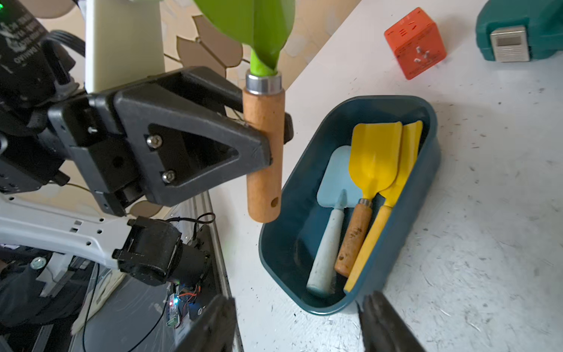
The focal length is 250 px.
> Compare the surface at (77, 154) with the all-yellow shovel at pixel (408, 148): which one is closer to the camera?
I'd say the surface at (77, 154).
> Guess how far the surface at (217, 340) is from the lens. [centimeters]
Its depth is about 8.5 cm.
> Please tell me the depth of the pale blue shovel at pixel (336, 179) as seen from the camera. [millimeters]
Roughly 350 mm from the viewpoint.
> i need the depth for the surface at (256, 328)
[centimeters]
35.1 cm, roughly.
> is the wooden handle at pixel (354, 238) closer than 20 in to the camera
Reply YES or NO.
YES
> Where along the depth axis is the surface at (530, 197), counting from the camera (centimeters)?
Roughly 21.3 cm.
